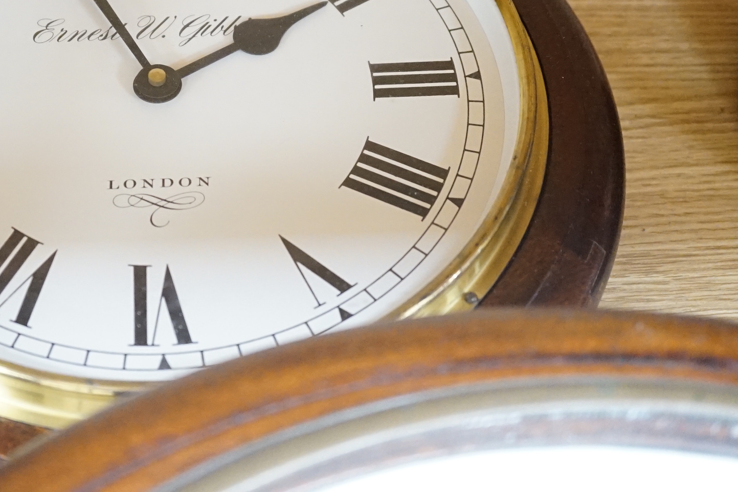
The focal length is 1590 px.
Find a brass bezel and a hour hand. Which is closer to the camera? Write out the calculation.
Brass bezel: at (71, 390), depth: about 44.9 cm
Hour hand: at (241, 42), depth: about 54.7 cm
Depths: 44.9 < 54.7
Closer: brass bezel
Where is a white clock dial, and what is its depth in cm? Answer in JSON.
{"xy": [118, 172], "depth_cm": 51.1}
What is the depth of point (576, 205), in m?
0.494
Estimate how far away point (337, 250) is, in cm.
48.8
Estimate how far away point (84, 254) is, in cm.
48.8
